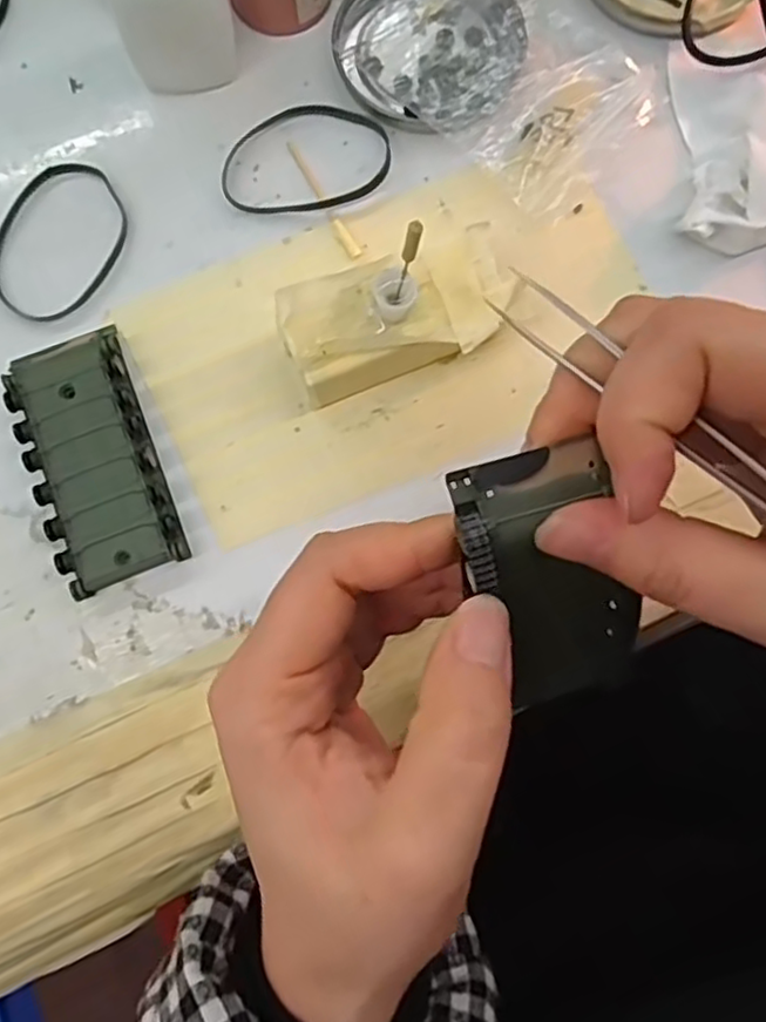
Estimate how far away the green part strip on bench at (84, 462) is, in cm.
28.1
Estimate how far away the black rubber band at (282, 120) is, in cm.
31.3
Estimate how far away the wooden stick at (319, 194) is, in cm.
30.9
